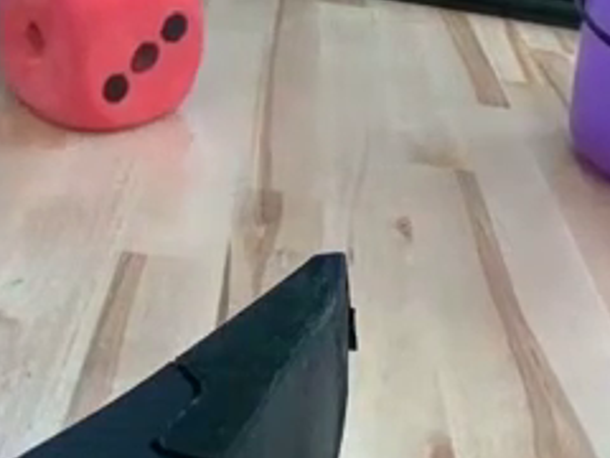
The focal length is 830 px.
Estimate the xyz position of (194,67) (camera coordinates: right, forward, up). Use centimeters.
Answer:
(-6.2, 48.7, 9.4)

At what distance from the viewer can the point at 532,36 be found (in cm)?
69.7

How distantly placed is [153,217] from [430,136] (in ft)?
0.622

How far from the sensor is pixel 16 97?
0.472m

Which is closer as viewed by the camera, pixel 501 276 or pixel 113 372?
pixel 113 372

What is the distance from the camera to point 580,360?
1.135ft

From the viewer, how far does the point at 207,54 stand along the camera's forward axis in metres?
0.562

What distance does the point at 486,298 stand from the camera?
37.4 cm

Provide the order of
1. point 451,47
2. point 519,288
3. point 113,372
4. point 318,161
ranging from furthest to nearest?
point 451,47
point 318,161
point 519,288
point 113,372

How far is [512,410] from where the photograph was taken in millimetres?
318

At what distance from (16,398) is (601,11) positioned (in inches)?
13.40

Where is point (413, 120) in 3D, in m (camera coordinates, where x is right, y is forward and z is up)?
(0.070, 0.518, 0.069)

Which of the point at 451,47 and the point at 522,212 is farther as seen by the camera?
the point at 451,47

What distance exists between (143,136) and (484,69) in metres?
0.277

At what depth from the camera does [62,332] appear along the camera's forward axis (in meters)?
0.327

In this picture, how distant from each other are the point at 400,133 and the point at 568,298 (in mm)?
165

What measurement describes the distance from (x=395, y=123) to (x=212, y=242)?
0.573 ft

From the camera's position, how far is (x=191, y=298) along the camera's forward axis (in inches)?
13.85

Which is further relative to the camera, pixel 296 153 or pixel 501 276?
pixel 296 153

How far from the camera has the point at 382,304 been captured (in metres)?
0.362

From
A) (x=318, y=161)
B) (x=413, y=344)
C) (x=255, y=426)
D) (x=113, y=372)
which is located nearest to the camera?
(x=255, y=426)

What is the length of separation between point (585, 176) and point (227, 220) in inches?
8.85

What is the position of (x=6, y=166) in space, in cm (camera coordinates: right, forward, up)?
(-14.0, 41.6, 3.1)
